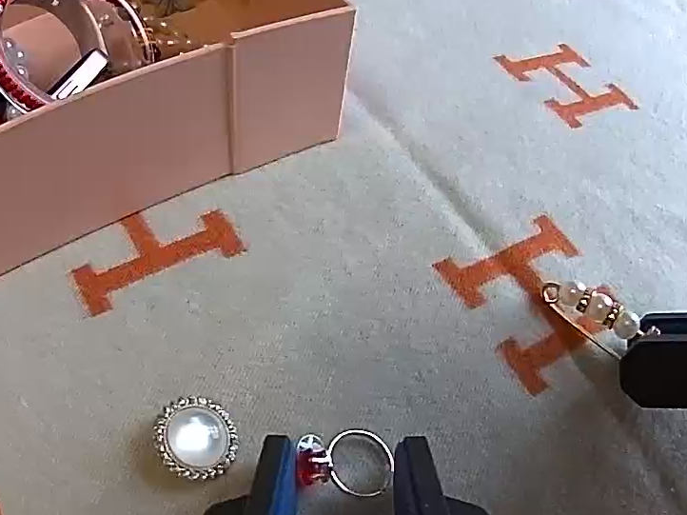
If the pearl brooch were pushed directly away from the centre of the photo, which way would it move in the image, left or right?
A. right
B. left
B
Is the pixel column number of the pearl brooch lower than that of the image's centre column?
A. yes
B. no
A
